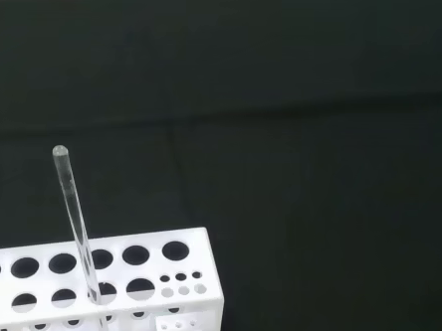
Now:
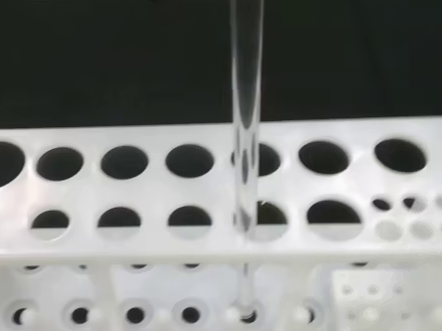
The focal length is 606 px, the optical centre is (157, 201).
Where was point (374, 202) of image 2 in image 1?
[161, 277]
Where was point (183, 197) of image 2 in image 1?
[60, 284]
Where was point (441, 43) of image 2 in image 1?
[226, 163]
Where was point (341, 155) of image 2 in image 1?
[146, 252]
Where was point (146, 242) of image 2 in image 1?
[40, 311]
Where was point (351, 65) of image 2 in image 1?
[171, 182]
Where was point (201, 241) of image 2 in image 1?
[71, 307]
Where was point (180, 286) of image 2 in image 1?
out of view
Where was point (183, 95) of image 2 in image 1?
[64, 210]
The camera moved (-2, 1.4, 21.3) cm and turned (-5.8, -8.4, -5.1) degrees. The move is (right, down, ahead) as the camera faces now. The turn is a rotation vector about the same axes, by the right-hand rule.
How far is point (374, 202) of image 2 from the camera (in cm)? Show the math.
In image 1: (161, 277)
Lens distortion: small
Without the rotation = (161, 277) rotated by (5.8, 8.4, 5.1) degrees = (246, 220)
Parallax in x = 246 - 374 = -128 px
Pixels from centre = 246 - 157 = 89 px
Depth = (focal length * move right - pixels from centre * move ahead) / parallax = (606 * (-2) - 89 * 21.3) / (-128) = (-1212 - 1895.7) / (-128) = -3107.7 / (-128) = 24.3 cm
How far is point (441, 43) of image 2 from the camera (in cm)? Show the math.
In image 1: (226, 163)
Lens distortion: small
Without the rotation = (226, 163) rotated by (5.8, 8.4, 5.1) degrees = (326, 109)
Parallax in x = 326 - 441 = -115 px
Pixels from centre = 326 - 157 = 169 px
Depth = (focal length * move right - pixels from centre * move ahead) / parallax = (606 * (-2) - 169 * 21.3) / (-115) = (-1212 - 3599.7) / (-115) = -4811.7 / (-115) = 41.8 cm
